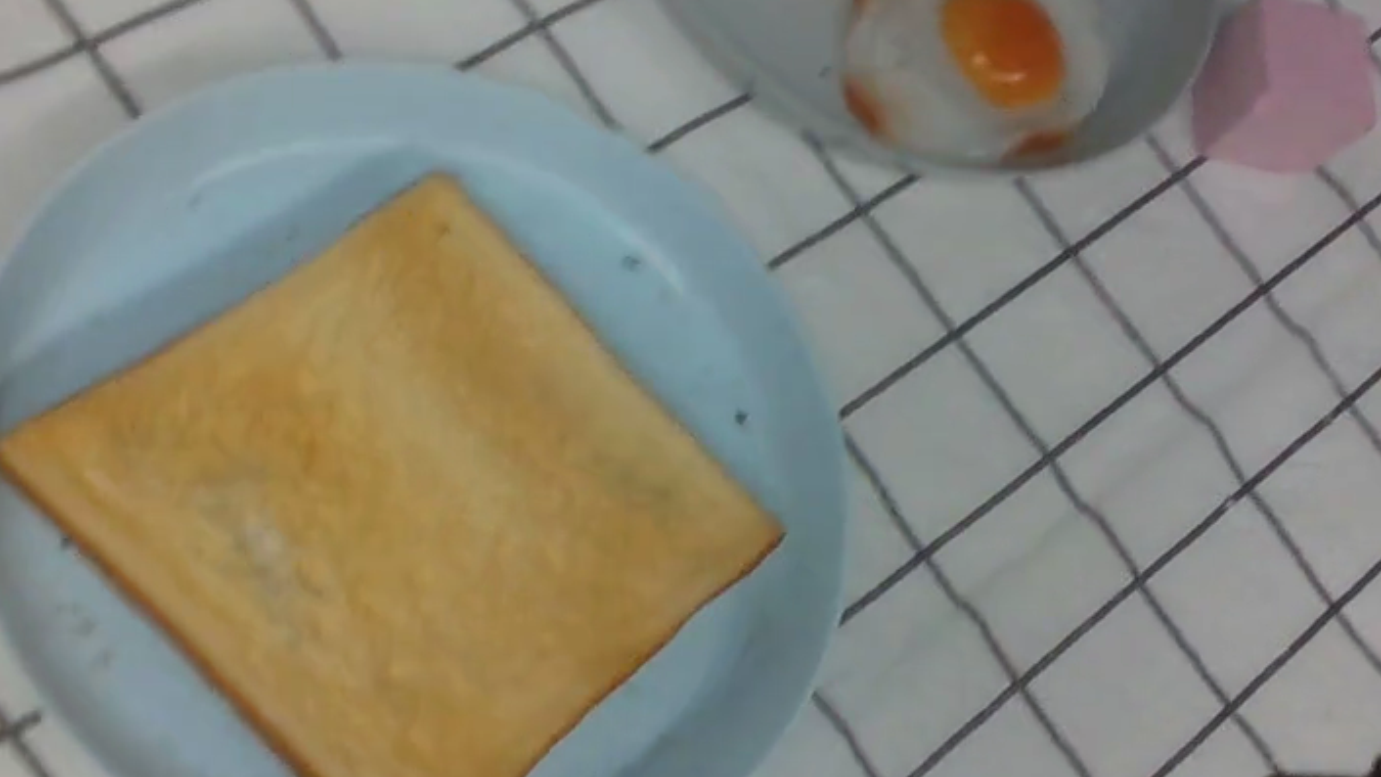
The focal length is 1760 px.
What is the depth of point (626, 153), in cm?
40.5
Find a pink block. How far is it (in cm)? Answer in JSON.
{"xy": [1280, 114], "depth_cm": 47.7}
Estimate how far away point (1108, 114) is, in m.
0.482
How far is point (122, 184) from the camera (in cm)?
36.2
